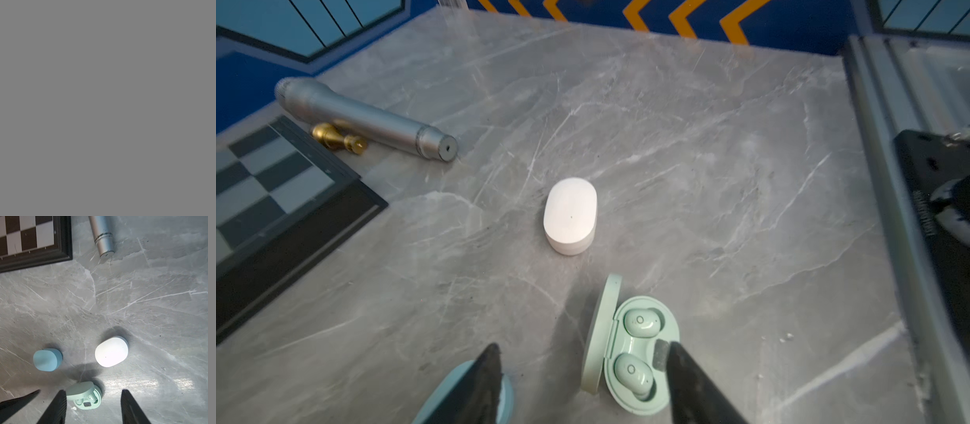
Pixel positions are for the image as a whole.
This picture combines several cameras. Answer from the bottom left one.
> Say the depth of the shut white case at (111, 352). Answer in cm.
About 21.6 cm.
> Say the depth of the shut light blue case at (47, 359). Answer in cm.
About 26.0 cm.
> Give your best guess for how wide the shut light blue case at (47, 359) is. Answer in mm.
About 44 mm.
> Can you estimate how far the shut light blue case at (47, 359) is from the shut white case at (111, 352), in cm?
About 13.0 cm.
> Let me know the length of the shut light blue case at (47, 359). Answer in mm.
About 62 mm.
